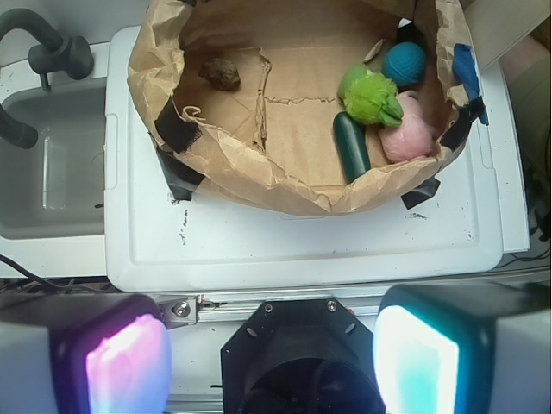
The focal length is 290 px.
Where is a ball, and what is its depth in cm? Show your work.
Pixel: (405, 63)
Opposite edges: (389, 49), (421, 77)
Span in the image = sqrt((421 - 389)^2 + (77 - 49)^2) = 43 px
True span: about 4.1 cm
Depth = focal length * true span / span in the image = 290 * 4.1 / 43 = 27.7 cm
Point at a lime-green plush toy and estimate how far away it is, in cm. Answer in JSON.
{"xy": [371, 96], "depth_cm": 24.1}
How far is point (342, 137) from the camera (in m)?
0.270
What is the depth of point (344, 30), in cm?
29.8
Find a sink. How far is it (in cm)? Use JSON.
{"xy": [53, 172], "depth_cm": 32.6}
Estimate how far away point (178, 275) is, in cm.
28.3
